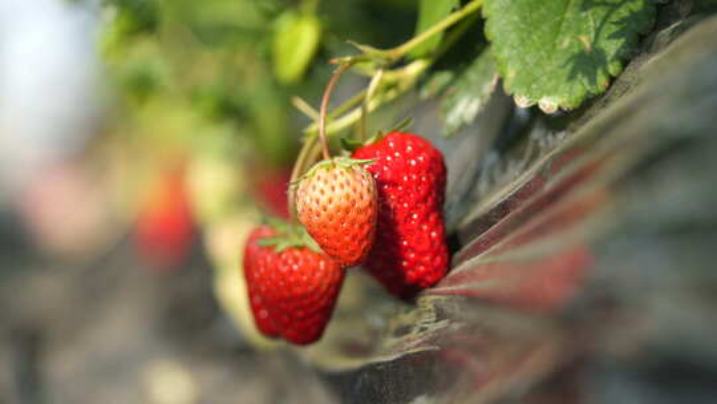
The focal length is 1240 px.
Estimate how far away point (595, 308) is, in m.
0.230
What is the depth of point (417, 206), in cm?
34.4
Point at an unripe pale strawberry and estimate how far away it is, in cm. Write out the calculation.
Pixel: (339, 209)
Edge pixels: (329, 160), (349, 266)
Apparent size = √((349 - 329)² + (266 - 160)²) = 108 px
Actual size ≈ 2.9 cm
Depth = focal length · actual size / apparent size = 1240 · 2.9 / 108 = 33.3 cm
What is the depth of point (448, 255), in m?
0.341
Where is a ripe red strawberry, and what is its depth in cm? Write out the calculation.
Pixel: (408, 213)
Edge pixels: (404, 133), (410, 297)
Apparent size = √((410 - 404)² + (297 - 133)²) = 164 px
Actual size ≈ 4.6 cm
Depth = focal length · actual size / apparent size = 1240 · 4.6 / 164 = 34.8 cm
